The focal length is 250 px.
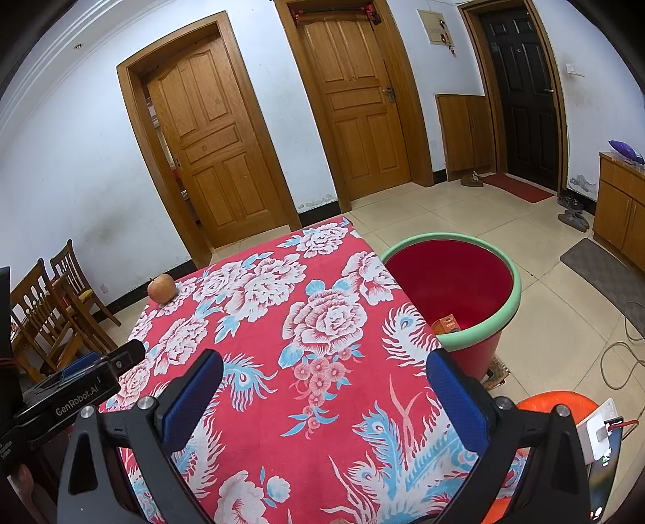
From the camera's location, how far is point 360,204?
82.63 inches

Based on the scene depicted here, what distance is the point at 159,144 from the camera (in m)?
1.471

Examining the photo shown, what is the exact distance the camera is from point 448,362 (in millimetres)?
93

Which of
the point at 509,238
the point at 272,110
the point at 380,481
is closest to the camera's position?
the point at 380,481

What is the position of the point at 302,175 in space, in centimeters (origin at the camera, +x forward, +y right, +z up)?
(180.8, -16.1, 81.4)

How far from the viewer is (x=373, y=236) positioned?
159.8 centimetres

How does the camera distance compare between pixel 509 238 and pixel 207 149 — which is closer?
pixel 509 238

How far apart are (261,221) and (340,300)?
1977 mm

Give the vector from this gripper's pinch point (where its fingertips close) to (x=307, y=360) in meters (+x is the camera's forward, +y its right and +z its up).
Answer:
(0.142, -0.019, -0.054)

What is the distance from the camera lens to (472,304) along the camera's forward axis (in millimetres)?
443

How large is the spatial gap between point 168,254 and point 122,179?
79.1 centimetres

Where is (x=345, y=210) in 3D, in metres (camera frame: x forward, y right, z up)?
(2.046, 0.191, 0.593)

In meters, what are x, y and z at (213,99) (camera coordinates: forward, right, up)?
(1.477, -0.893, 1.476)

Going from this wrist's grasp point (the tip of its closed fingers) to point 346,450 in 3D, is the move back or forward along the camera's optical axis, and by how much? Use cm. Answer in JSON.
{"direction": "forward", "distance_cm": 4.7}

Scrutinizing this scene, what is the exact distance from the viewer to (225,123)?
1.620 m

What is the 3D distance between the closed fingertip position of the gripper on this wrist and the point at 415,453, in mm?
132

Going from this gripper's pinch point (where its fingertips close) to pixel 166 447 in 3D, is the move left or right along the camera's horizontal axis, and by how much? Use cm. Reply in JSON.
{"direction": "left", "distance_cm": 5.1}

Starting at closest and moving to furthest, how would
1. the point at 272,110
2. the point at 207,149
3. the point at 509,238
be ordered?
the point at 509,238, the point at 272,110, the point at 207,149

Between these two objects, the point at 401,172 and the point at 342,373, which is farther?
the point at 401,172

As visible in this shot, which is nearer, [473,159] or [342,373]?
[342,373]

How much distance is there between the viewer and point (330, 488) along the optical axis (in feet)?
0.490

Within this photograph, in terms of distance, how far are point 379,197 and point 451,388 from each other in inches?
88.94

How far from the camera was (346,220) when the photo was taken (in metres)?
0.548

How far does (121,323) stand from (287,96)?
2376mm

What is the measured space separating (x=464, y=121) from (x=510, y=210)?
108.7 cm

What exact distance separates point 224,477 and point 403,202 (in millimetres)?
2096

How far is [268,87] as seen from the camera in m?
1.366
